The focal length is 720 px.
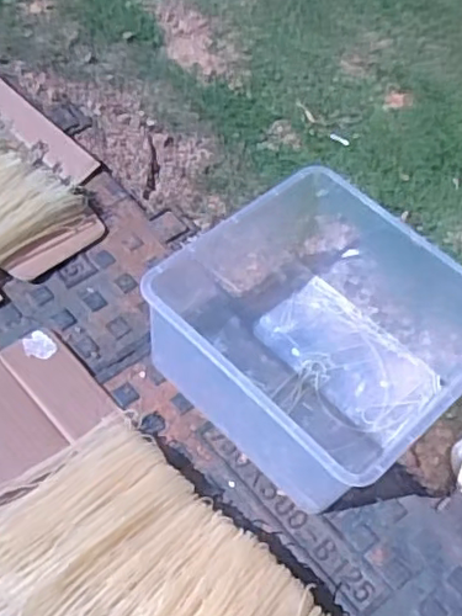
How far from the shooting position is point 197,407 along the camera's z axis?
822 millimetres

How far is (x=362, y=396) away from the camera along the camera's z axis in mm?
864

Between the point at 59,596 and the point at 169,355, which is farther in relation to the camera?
the point at 169,355

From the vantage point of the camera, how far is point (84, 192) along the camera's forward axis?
0.967 meters

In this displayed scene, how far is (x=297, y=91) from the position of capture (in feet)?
3.935

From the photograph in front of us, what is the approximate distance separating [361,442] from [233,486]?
15.5 cm

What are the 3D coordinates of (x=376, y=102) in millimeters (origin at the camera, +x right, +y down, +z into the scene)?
(227, -324, 1198)

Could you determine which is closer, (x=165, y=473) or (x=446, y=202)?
(x=165, y=473)

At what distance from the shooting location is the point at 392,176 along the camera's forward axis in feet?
3.677

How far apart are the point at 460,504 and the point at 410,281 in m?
0.311

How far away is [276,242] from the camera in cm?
99.4

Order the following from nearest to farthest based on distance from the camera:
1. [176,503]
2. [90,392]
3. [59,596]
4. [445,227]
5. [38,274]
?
[59,596]
[176,503]
[90,392]
[38,274]
[445,227]

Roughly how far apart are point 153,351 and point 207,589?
0.277 metres

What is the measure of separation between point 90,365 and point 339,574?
13.89 inches

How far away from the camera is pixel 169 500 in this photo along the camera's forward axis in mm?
716

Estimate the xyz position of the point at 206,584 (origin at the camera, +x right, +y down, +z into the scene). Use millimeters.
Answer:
(-24, 262, 673)

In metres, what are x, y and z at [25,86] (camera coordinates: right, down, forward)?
(-0.313, -0.335, 1.082)

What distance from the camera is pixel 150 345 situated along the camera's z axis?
846 mm

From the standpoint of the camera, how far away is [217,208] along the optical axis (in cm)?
101.2

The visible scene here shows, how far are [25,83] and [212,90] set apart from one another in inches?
11.54

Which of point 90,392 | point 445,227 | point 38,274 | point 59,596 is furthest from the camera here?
point 445,227

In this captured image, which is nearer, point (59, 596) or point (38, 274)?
point (59, 596)

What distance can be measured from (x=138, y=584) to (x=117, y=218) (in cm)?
48.4
